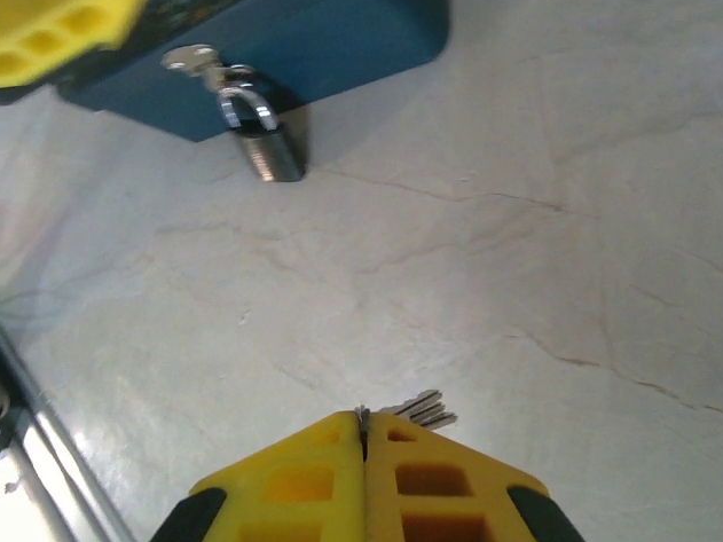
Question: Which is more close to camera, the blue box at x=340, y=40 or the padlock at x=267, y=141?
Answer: blue box

